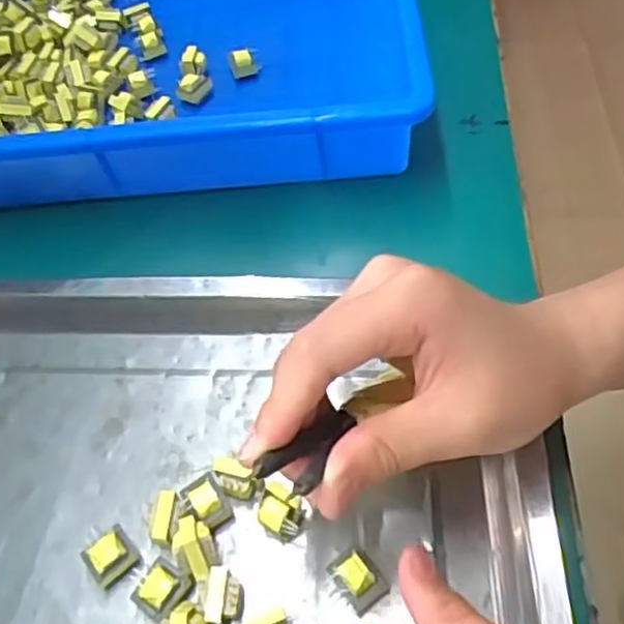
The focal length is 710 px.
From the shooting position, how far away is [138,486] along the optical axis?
330 millimetres

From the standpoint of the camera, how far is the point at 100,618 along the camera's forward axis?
30.3 centimetres

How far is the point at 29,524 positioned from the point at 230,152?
205 mm

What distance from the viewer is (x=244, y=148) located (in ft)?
1.224

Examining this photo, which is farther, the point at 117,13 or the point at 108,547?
the point at 117,13

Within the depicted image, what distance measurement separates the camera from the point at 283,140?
36.6 centimetres

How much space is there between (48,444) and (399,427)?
18.4 cm

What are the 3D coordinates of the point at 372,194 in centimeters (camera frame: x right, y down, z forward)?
(3.5, -7.0, 41.3)

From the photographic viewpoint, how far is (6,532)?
0.321m

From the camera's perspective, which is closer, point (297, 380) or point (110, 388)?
point (297, 380)

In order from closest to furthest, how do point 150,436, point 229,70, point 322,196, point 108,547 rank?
point 108,547 → point 150,436 → point 322,196 → point 229,70

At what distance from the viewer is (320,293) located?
35.2cm

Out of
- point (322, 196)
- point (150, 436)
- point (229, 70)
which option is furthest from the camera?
point (229, 70)

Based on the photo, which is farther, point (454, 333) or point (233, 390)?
point (233, 390)

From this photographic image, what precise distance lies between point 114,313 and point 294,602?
160 mm

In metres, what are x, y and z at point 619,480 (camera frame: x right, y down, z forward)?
(0.187, 0.101, 0.458)

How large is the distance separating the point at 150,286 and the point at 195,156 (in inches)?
3.06

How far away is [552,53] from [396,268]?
1685 millimetres

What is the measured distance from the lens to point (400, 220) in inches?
16.33

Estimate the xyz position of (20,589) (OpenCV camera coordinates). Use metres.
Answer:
(-0.123, 0.116, 0.310)

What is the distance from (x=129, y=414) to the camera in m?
0.348

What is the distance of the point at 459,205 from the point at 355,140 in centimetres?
8.2

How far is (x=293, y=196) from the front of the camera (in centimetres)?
41.4
